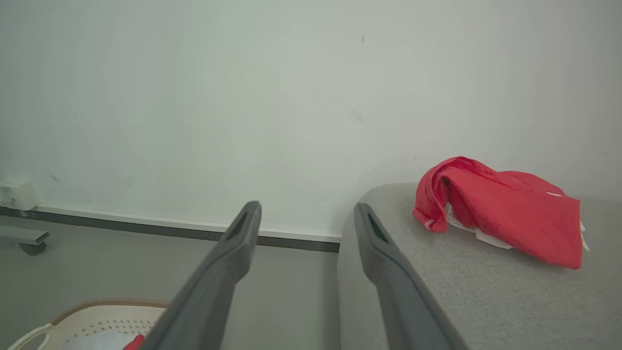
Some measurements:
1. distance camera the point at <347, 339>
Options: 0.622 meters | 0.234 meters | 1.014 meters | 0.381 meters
0.381 meters
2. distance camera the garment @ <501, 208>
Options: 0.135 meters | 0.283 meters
0.283 meters
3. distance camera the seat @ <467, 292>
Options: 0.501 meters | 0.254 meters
0.254 meters
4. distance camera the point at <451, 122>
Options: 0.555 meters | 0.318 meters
0.555 meters
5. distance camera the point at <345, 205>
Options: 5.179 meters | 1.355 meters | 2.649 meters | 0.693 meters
0.693 meters
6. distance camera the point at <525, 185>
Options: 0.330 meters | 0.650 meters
0.330 meters
